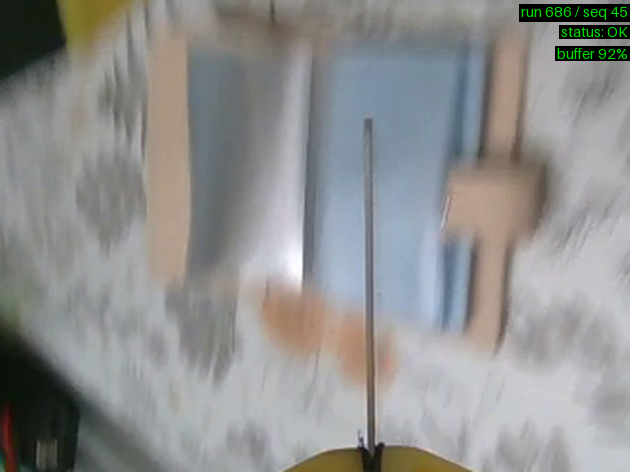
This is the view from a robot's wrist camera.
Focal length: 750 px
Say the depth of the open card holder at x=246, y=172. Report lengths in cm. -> 30.1
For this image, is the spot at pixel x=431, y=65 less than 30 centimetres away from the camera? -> yes
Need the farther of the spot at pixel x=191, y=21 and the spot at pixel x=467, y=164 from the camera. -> spot at pixel x=191, y=21
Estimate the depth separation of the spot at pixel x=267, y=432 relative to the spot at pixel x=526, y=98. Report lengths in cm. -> 10.5
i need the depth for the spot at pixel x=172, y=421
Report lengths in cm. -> 38.3
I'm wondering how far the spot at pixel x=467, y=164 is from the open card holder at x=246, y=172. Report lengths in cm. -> 10.0
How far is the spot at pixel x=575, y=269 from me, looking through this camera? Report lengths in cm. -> 22.3
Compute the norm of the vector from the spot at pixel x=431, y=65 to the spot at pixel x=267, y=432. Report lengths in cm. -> 17.7
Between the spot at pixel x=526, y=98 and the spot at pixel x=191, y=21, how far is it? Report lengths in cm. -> 17.3
